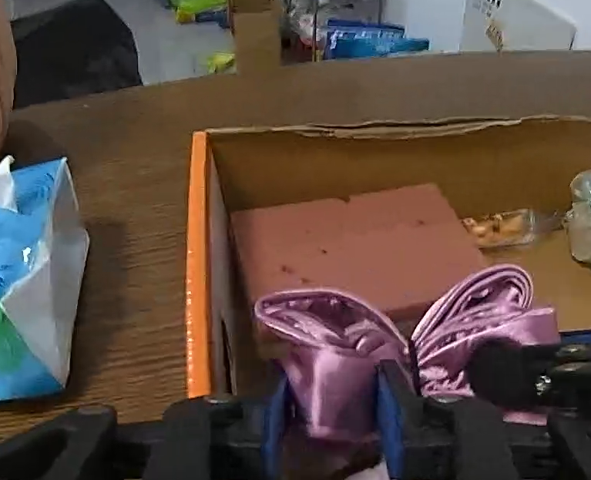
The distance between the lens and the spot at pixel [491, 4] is 126.2 cm.
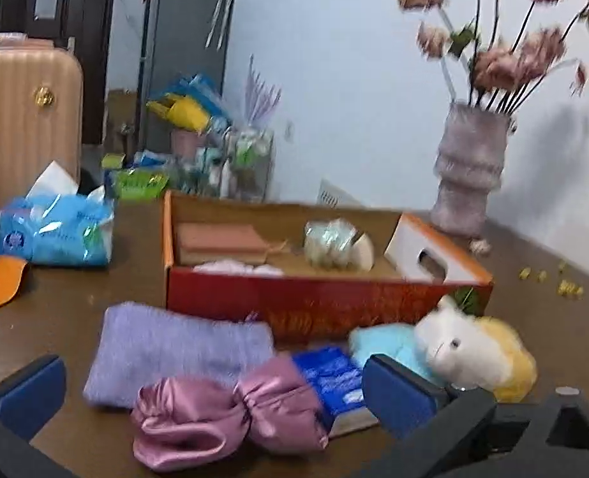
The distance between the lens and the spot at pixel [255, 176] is 239.5 cm.
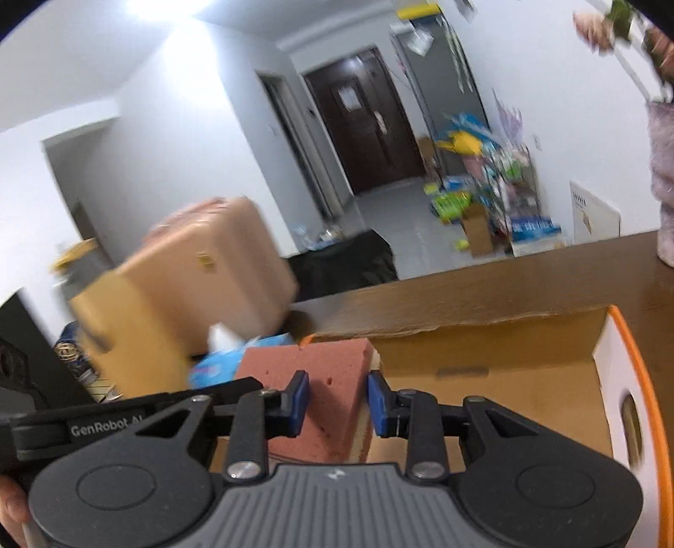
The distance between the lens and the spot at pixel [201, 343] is 54.3 cm.
